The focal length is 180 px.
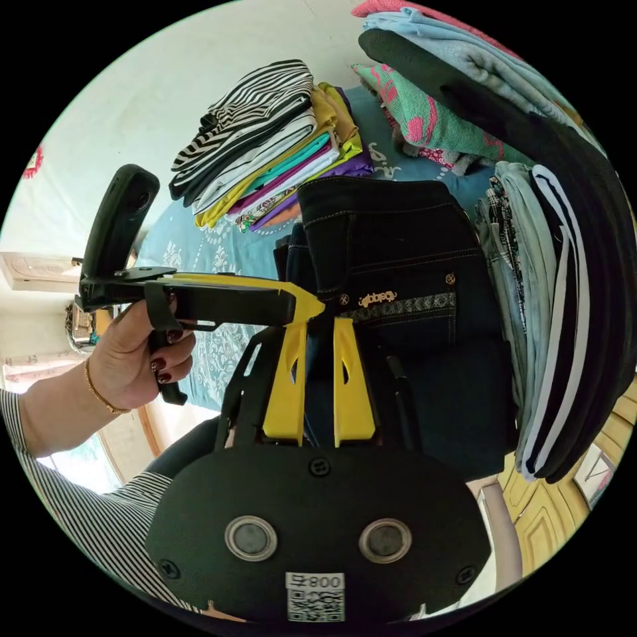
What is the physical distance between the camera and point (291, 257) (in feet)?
0.734

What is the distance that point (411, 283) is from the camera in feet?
0.646

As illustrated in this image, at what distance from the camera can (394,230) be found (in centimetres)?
18.6

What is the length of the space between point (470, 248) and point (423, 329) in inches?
4.57

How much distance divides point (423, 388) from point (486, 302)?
130mm

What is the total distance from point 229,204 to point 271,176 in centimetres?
9.5

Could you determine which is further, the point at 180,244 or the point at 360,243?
the point at 180,244

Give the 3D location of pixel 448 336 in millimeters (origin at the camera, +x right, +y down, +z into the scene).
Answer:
(157, 16, 196)

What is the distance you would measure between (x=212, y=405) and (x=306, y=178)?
668 mm

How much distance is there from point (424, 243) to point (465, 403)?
0.641 ft

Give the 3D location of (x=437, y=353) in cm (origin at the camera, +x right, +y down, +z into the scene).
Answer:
(14.4, 3.6, 20.1)

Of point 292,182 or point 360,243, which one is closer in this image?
point 360,243

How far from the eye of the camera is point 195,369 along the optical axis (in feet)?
1.772

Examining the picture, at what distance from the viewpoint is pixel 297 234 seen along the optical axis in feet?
0.718

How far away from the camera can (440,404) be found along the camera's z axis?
0.597ft

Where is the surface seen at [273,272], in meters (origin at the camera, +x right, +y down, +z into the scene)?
(-0.109, -0.118, 0.406)

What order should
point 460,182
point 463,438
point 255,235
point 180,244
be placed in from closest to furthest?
point 463,438, point 460,182, point 255,235, point 180,244

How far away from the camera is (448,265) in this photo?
0.180m

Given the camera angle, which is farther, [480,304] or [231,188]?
[231,188]

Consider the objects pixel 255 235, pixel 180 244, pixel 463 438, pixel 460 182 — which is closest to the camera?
pixel 463 438

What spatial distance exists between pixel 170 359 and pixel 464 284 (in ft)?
1.023

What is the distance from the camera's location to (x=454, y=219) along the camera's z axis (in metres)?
0.166

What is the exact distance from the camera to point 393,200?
175 mm
